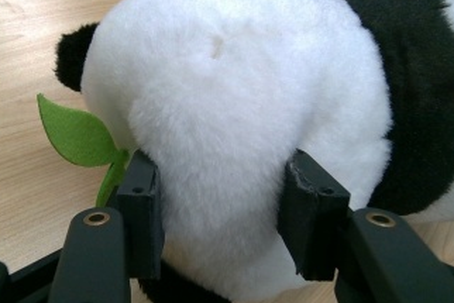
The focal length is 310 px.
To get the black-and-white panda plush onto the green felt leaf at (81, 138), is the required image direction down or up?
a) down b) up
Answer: a
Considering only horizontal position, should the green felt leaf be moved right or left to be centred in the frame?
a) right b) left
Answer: a
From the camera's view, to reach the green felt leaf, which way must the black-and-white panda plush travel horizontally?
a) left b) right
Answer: a
